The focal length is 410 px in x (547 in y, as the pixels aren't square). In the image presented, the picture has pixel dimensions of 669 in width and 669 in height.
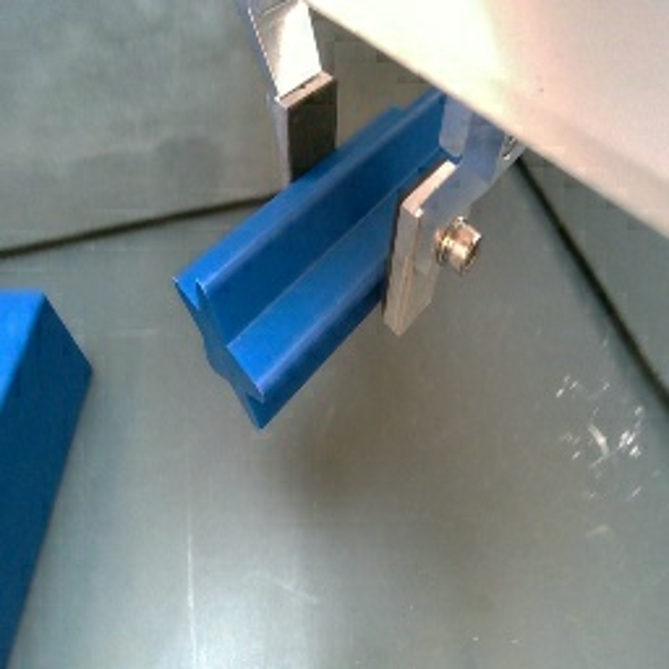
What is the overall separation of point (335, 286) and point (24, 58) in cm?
25.6

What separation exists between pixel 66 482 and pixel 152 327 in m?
0.08

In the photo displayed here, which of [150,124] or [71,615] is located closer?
[71,615]

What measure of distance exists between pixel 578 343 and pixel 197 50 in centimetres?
27.3

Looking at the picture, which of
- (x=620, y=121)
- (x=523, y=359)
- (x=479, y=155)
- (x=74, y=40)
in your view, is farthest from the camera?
(x=74, y=40)

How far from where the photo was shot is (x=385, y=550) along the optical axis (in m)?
0.18

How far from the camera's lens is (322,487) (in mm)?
199

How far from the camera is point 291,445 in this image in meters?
0.21

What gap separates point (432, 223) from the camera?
111 mm

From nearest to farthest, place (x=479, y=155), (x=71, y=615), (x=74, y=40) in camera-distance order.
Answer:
(x=479, y=155), (x=71, y=615), (x=74, y=40)

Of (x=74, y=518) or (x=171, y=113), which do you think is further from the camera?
(x=171, y=113)

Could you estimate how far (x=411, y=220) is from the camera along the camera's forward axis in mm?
109

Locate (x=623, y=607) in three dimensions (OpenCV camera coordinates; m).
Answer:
(0.127, 0.087, 0.174)

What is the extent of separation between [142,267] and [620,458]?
0.943 feet

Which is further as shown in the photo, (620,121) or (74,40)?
(74,40)

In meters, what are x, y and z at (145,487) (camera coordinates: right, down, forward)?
(-0.089, 0.055, 0.200)

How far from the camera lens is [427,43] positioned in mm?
73

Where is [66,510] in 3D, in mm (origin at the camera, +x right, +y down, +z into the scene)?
(-125, 63, 195)

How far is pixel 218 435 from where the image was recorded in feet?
0.70

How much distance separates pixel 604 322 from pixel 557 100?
225mm

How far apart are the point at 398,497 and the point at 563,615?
0.252 feet

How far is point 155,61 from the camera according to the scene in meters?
0.26

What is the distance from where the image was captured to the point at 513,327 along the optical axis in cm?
24.2
